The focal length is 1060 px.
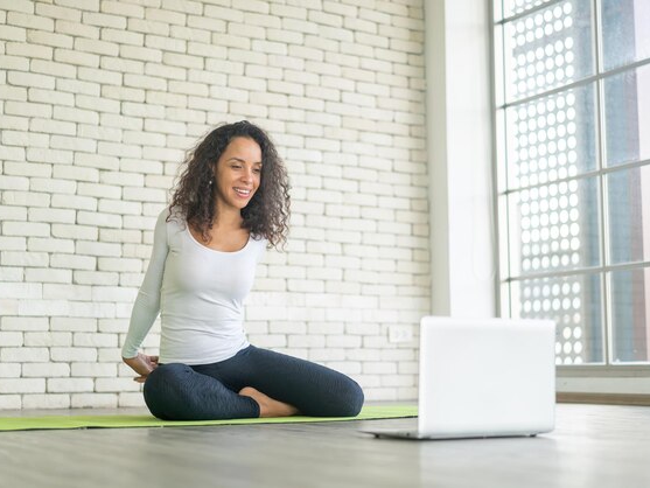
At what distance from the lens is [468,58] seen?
6.50 metres

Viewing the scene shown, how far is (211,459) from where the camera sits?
83.4 inches

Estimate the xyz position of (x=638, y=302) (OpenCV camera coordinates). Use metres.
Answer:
(1.60, 0.30, 5.43)

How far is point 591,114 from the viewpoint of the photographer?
19.2 feet

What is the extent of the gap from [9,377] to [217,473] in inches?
138

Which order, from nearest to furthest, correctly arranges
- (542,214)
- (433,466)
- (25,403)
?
(433,466), (25,403), (542,214)

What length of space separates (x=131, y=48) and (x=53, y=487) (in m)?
4.25

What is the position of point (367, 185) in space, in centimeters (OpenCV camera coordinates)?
(25, -35, 626)

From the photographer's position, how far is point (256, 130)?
3.96m

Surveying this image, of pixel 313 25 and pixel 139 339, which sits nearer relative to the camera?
pixel 139 339

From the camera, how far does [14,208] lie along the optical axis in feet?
17.1

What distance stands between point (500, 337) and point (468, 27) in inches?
168

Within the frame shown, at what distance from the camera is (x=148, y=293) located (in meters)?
3.79

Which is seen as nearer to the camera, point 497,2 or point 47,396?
point 47,396

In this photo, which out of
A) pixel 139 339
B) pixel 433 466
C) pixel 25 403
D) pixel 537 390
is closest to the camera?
pixel 433 466

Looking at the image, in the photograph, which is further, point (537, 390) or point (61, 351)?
point (61, 351)

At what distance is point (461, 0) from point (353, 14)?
708 mm

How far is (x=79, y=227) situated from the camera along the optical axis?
537 centimetres

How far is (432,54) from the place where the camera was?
653 centimetres

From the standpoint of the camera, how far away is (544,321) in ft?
8.83

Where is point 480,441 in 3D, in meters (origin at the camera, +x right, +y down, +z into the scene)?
(0.37, 0.48, 2.55)

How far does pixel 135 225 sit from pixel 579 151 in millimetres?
2470

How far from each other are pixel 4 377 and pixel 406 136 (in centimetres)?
278
